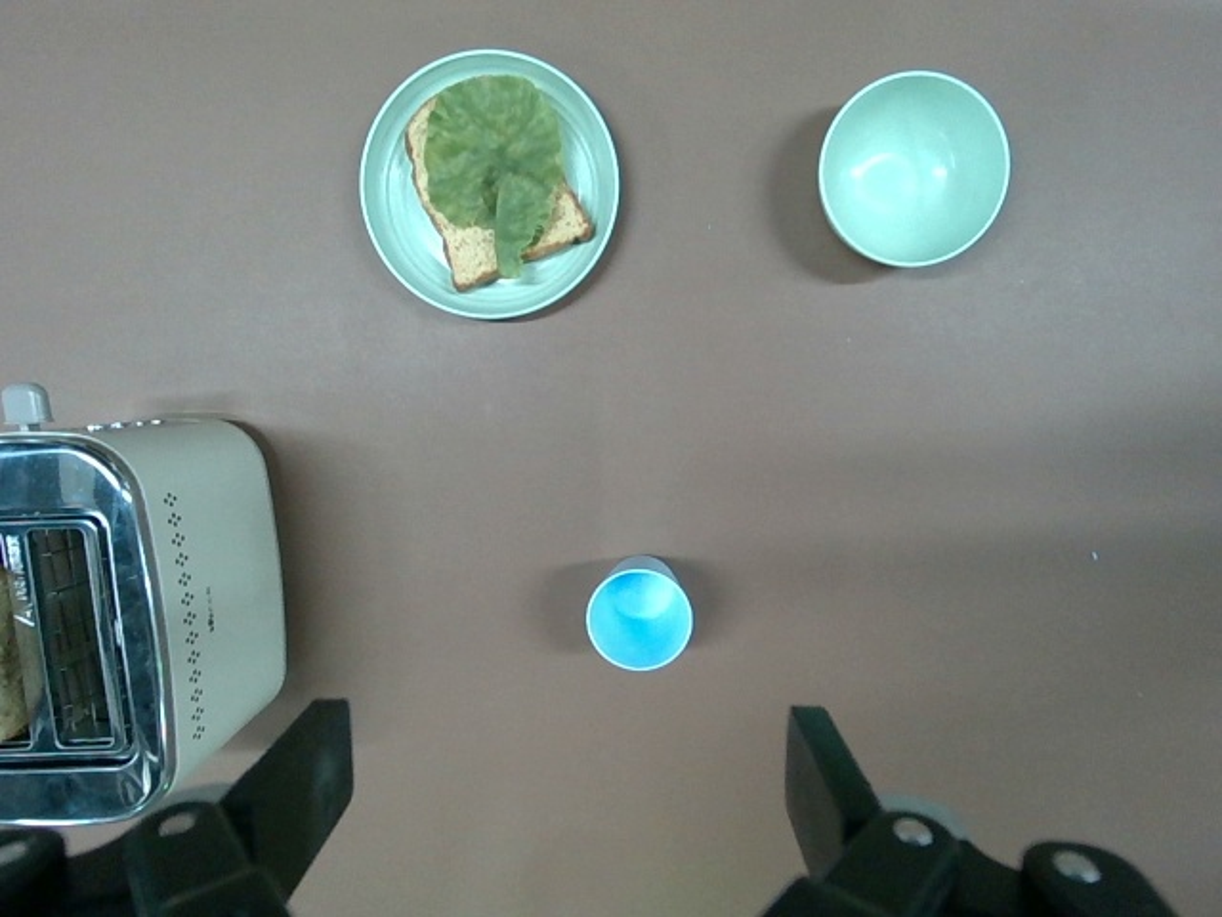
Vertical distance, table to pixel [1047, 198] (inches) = 0.0
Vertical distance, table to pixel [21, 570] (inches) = 6.9
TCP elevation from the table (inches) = 17.7
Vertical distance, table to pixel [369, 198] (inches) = 0.9
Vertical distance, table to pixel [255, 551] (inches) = 2.2
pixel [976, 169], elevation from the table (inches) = 1.4
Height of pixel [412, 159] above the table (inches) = 0.7
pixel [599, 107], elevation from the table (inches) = 0.0
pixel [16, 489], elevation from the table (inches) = 7.0
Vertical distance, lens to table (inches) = 23.8
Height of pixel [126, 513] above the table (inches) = 6.9
